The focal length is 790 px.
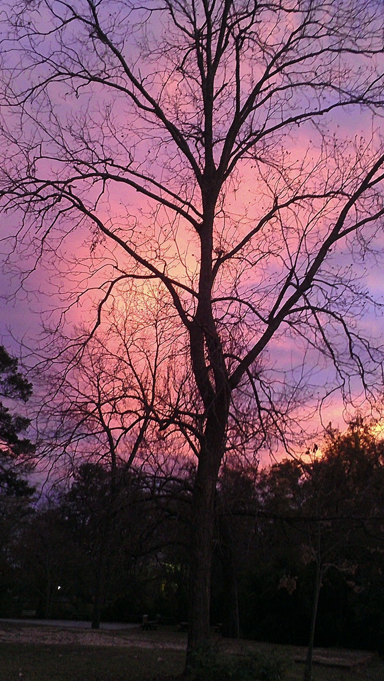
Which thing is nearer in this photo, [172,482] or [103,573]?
[172,482]

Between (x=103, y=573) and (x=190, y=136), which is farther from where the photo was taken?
(x=103, y=573)

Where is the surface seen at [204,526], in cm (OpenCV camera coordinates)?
(18, 264, 1133)

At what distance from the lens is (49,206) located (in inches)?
449

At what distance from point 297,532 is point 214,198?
18.0 ft

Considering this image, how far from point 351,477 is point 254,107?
817 cm

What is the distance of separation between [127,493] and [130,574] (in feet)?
13.2

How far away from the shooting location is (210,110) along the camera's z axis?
1222 cm

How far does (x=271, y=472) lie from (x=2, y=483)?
645 inches

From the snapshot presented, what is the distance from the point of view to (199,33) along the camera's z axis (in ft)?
39.6

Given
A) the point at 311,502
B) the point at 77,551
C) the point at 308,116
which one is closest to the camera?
the point at 308,116

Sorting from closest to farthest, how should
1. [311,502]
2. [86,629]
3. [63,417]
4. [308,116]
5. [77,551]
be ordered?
1. [63,417]
2. [308,116]
3. [311,502]
4. [77,551]
5. [86,629]

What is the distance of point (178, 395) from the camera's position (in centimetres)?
1041

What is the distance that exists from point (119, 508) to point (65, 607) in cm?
3724

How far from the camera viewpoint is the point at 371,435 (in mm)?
17202

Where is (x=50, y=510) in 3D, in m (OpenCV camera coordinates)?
(-2.67, 3.20, 15.14)

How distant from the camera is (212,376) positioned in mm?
11246

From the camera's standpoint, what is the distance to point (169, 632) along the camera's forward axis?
27.9 m

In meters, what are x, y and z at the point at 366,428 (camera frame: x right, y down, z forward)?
(2.63, 1.33, 11.93)

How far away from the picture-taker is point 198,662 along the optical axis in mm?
8590

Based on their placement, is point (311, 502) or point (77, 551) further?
point (77, 551)

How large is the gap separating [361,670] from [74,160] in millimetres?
15508

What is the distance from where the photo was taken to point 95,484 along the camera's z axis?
35.3 feet
